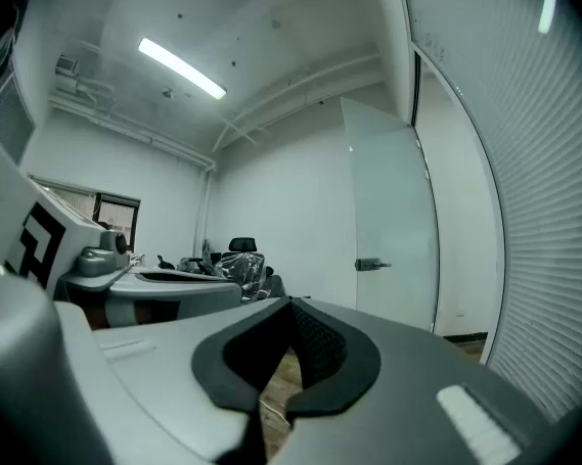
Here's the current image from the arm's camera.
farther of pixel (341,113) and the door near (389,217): Pixel (341,113).
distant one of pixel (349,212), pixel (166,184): Pixel (166,184).
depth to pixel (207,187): 2.82 m.
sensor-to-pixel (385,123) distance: 1.01 m.
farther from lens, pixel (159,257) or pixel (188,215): Pixel (188,215).
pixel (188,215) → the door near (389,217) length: 3.04 m.
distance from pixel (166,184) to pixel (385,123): 3.25 m.
